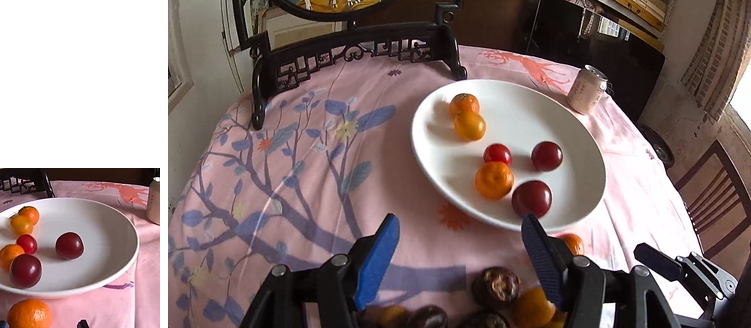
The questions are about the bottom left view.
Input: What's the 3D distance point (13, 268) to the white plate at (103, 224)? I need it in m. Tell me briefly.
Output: A string stretched from point (13, 268) to the white plate at (103, 224) would measure 0.186 meters.
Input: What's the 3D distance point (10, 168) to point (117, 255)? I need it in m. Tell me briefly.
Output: A string stretched from point (10, 168) to point (117, 255) would measure 0.358 meters.
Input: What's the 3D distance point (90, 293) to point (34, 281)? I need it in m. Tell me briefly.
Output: A string stretched from point (90, 293) to point (34, 281) would measure 0.069 meters.
